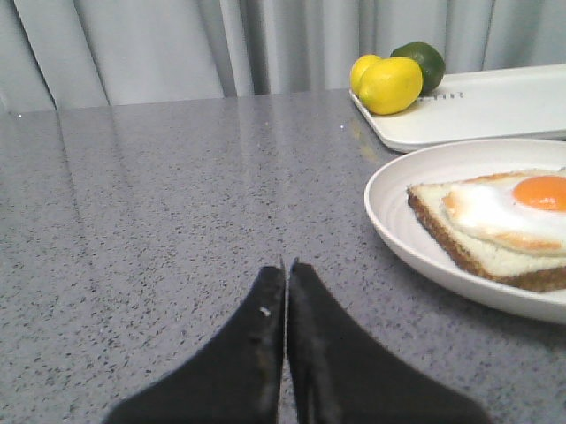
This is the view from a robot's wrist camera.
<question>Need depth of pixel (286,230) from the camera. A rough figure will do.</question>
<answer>about 30 centimetres</answer>
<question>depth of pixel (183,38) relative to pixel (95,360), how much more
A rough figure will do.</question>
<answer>about 45 centimetres</answer>
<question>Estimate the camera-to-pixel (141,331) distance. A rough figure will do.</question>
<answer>about 22 centimetres</answer>
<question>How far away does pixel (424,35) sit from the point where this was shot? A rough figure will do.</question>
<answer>about 66 centimetres</answer>
